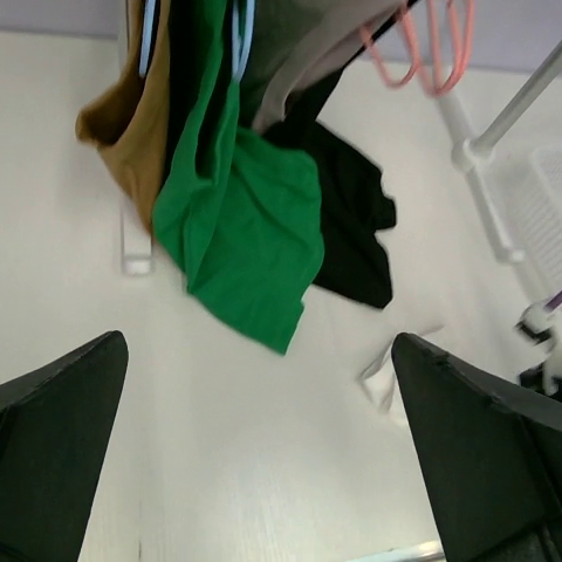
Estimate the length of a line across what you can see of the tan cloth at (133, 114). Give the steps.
Actual size ≈ 7.0 cm
Edges: (82, 110), (167, 117)
Size in pixels = √((167 - 82)² + (117 - 110)²) = 85 px
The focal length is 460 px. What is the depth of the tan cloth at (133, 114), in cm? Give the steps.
Distance from the camera = focal length · actual size / size in pixels = 460 · 7.0 / 85 = 37.9 cm
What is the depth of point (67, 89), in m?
0.60
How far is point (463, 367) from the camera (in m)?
0.11
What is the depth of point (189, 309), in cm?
51.2
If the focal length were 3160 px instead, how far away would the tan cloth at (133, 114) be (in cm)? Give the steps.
Distance from the camera = focal length · actual size / size in pixels = 3160 · 7.0 / 85 = 260.2 cm
